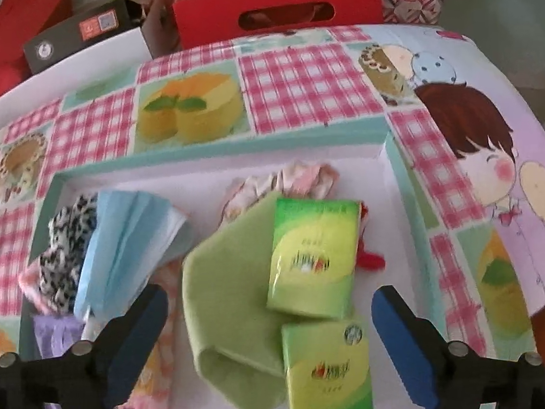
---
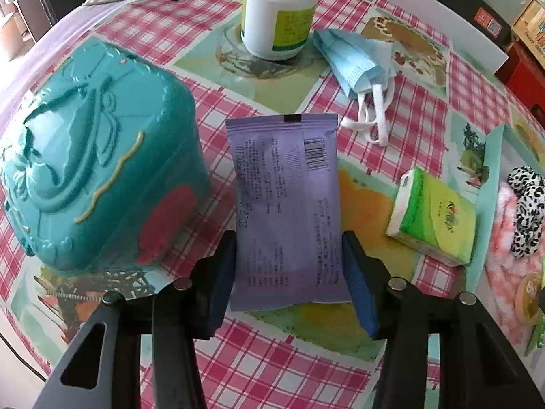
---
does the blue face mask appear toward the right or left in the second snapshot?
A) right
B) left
A
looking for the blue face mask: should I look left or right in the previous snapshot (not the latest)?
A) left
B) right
A
